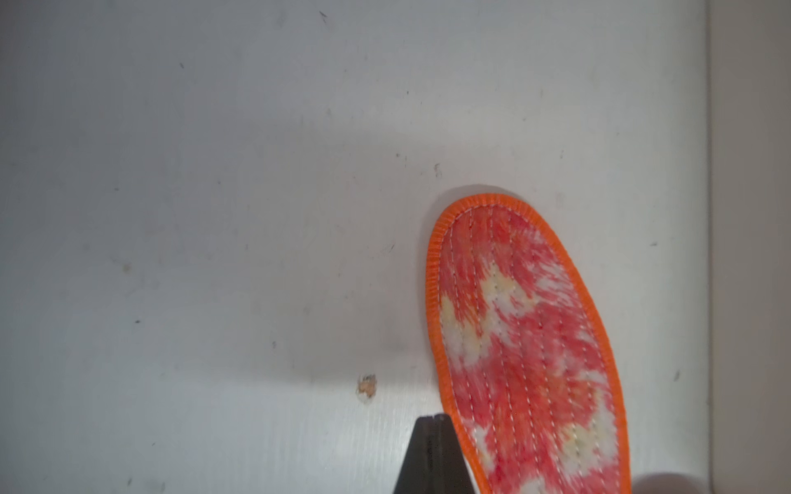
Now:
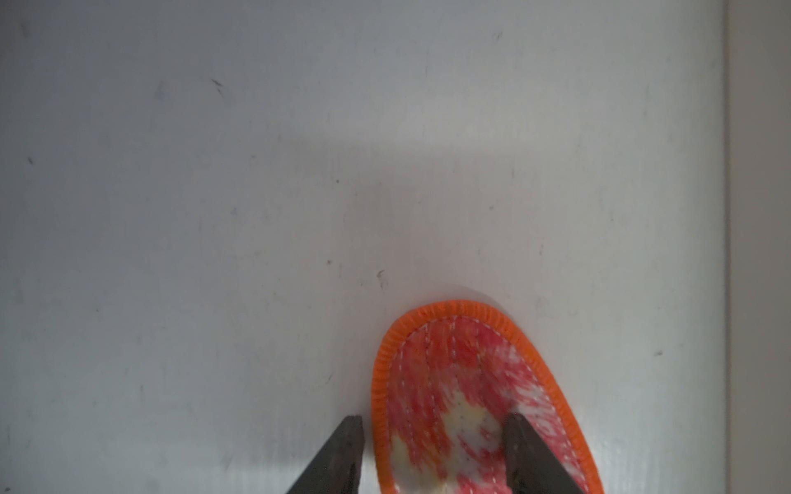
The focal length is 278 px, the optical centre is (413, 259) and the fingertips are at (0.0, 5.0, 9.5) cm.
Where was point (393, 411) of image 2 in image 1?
[443, 276]
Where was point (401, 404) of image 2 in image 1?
[450, 270]
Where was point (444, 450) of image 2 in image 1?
[481, 312]
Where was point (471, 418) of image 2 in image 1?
[503, 287]
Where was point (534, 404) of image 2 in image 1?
[555, 279]
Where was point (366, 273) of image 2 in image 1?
[425, 165]
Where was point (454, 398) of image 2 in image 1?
[491, 269]
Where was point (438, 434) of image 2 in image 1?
[477, 297]
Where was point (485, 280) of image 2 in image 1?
[517, 176]
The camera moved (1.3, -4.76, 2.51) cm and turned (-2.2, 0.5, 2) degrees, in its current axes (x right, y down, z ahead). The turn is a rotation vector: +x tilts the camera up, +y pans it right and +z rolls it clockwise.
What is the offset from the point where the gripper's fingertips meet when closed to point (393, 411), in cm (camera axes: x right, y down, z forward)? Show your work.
Same point in image 1: (443, 276)
Lens distortion: small
Without the rotation = (443, 276) rotated by (2.2, -0.5, -2) degrees = (441, 264)
Parallax in y = 264 − 411 = -147 px
Pixels from centre = 264 − 259 = 5 px
Depth = (focal length × move down − pixels from centre × move ahead) / parallax = (278 × (-4.76) − 5 × 2.51) / (-147) = (-1323.28 − 12.55) / (-147) = -1335.83 / (-147) = 9.1 cm
Right of the camera ≈ -0.7 cm
Down from the camera ≈ 4.6 cm
Offset = (right, down, depth) − fingertips = (-0.7, 4.6, 9.1) − (0.0, 5.0, 9.5) = (-0.7, -0.4, -0.4) cm
Between the fingers? yes
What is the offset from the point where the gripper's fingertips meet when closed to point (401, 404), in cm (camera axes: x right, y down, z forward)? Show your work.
Same point in image 1: (450, 270)
Lens distortion: small
Without the rotation = (450, 270) rotated by (2.2, -0.5, -2) degrees = (448, 258)
Parallax in y = 258 − 404 = -146 px
Pixels from centre = 258 − 259 = -1 px
Depth = (focal length × move down − pixels from centre × move ahead) / parallax = (278 × (-4.76) − (-1) × 2.51) / (-146) = (-1323.28 − (-2.51)) / (-146) = -1320.77 / (-146) = 9.0 cm
Right of the camera ≈ -0.4 cm
Down from the camera ≈ 4.4 cm
Offset = (right, down, depth) − fingertips = (-0.4, 4.4, 9.0) − (0.0, 5.0, 9.5) = (-0.4, -0.6, -0.5) cm
Between the fingers? yes
